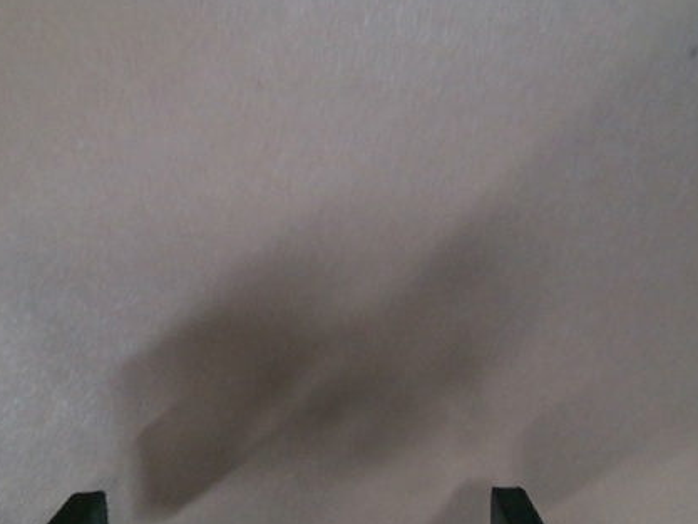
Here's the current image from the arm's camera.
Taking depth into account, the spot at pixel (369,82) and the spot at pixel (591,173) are 5 cm apart.
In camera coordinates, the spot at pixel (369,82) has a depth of 14 cm.
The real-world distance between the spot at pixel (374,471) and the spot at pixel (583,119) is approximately 10 cm.
